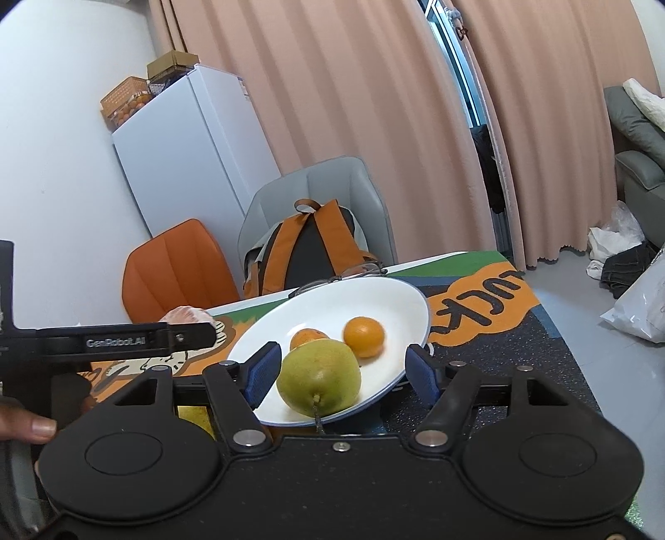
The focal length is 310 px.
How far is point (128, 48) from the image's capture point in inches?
41.35

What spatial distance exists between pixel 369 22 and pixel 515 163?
964mm

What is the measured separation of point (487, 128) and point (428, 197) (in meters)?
0.506

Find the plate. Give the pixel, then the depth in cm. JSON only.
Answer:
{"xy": [332, 298], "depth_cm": 36.0}

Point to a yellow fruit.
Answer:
[193, 416]

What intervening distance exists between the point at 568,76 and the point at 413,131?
0.930 meters

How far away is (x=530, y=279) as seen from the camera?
142.8cm

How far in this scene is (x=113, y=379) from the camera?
1.401 ft

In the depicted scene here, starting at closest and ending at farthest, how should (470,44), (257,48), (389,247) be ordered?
(389,247), (470,44), (257,48)

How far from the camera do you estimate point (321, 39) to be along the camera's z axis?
3.785ft

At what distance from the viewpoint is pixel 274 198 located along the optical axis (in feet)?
2.954

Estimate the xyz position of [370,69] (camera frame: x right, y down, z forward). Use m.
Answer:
(0.132, -0.946, 1.199)

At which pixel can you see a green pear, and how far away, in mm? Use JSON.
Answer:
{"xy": [319, 378], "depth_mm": 189}

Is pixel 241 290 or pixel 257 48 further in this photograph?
pixel 257 48

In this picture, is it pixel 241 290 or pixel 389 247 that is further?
pixel 241 290

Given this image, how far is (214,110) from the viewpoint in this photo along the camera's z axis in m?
0.949

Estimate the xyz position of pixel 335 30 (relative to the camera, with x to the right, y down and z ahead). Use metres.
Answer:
(-0.029, -1.148, 1.130)

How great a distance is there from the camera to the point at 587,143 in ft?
3.715

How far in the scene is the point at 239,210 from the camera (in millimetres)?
1103

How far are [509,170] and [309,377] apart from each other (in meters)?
1.474
